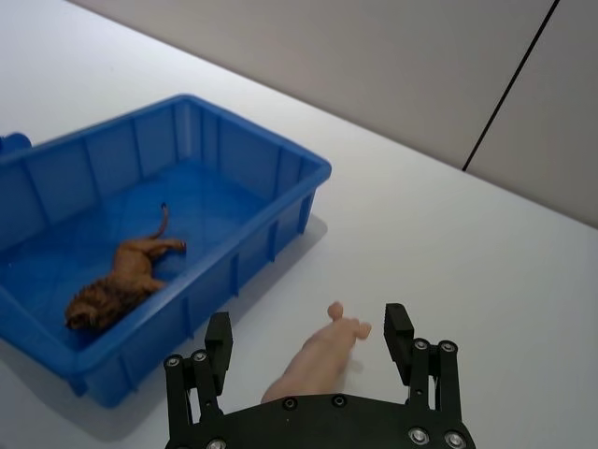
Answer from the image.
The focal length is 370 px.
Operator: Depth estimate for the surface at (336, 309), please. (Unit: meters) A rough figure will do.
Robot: 0.24 meters
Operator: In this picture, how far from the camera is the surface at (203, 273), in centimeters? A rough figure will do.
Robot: 21 centimeters
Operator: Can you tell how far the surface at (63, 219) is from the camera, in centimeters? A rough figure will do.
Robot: 30 centimeters
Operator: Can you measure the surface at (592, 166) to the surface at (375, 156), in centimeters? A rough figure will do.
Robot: 24 centimeters
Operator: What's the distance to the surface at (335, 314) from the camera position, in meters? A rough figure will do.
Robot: 0.23 meters
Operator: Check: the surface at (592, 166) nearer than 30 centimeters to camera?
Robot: no
